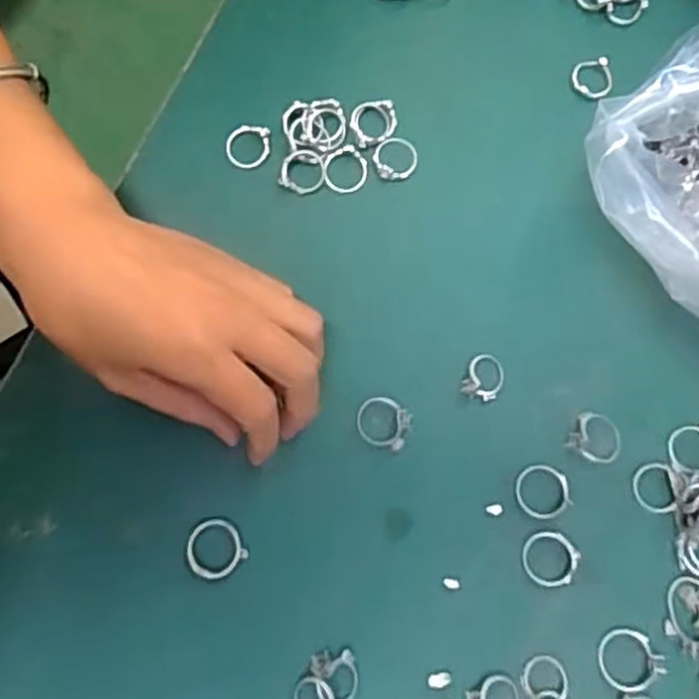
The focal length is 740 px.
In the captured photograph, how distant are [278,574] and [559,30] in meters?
0.293

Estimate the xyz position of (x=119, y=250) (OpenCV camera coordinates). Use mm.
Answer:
(-89, -40, 284)

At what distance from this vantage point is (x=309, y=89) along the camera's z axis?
348 mm

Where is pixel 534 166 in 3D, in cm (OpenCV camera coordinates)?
(9.1, -9.1, 35.4)

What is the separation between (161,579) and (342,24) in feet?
0.884

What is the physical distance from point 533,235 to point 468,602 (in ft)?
0.526

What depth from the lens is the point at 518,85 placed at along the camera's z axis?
1.176ft

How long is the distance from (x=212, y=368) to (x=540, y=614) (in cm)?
17.4

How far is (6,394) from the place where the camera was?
0.339 metres

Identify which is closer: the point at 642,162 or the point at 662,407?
the point at 642,162

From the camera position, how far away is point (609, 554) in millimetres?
344

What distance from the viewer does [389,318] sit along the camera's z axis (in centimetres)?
35.2

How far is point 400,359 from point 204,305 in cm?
10.8

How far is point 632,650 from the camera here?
1.120 feet

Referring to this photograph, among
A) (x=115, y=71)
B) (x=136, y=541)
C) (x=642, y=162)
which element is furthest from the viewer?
(x=115, y=71)

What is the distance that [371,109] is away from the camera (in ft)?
1.153

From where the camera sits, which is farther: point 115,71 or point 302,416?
point 115,71

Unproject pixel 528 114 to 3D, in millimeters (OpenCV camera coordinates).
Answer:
(90, -119, 356)

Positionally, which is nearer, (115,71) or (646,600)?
(646,600)

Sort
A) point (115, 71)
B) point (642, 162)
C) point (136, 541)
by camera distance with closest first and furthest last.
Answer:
point (642, 162), point (136, 541), point (115, 71)

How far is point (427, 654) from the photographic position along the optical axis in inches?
13.35

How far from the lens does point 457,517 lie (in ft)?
1.134

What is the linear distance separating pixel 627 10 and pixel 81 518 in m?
0.358
